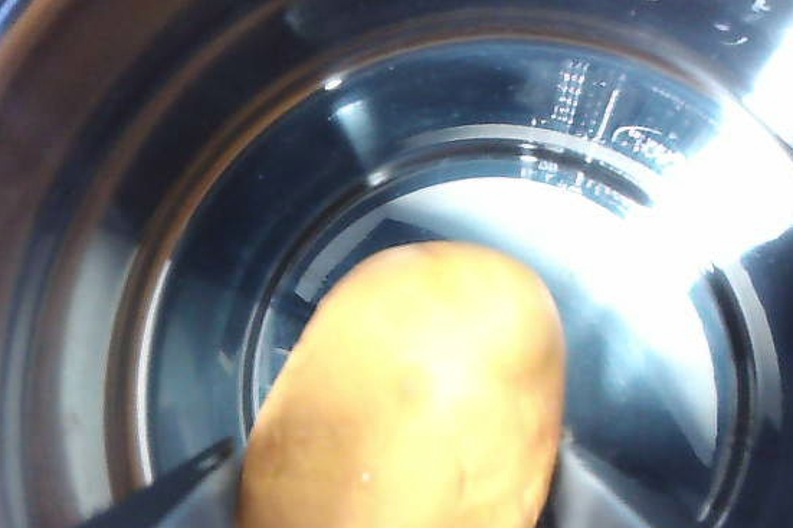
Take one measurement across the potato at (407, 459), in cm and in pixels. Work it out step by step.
True size ≈ 5.7 cm
Edge pixels: (271, 391), (534, 523)
Size in the image = √((534 - 271)² + (523 - 391)²) = 294 px
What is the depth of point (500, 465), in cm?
11.6
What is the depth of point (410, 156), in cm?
19.1
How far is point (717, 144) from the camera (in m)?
0.158
